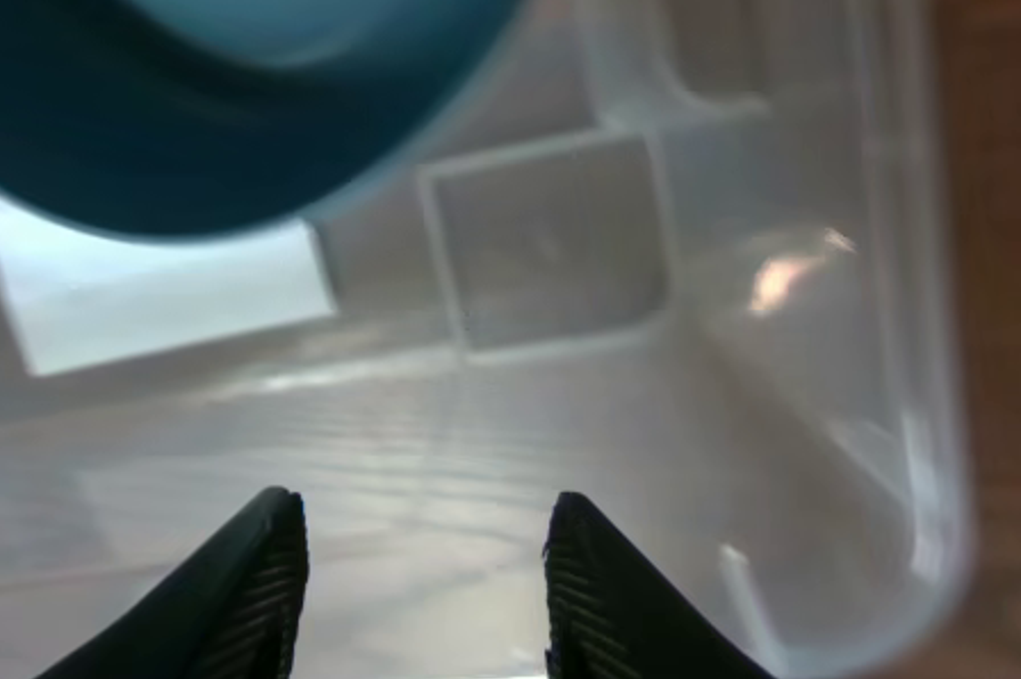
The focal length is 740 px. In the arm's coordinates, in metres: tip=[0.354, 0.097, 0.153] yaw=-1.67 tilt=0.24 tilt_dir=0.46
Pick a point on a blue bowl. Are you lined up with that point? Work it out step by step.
Blue bowl: at (174, 42)
Where the gripper would land: (483, 277)
Gap right in the picture ≈ -0.087 m
Gap up in the picture ≈ 0.074 m
Picture right, in the arm's axes = (cos(yaw), sin(yaw)) = (cos(-1.67), sin(-1.67)) = (-0.099, -0.995)
Picture up, in the arm's axes = (-sin(yaw), cos(yaw)) = (0.995, -0.099)
Move = gap right * picture right + gap up * picture up = -0.087 * (-0.099, -0.995) + 0.074 * (0.995, -0.099) = (0.082, 0.079) m
New position = tip + move = (0.354, 0.097) + (0.082, 0.079) = (0.436, 0.176) m
Length of the move = sqrt(0.082^2 + 0.079^2) = 0.114 m
Lined up (within 0.02 m)? 0.114 >= 0.02, so no
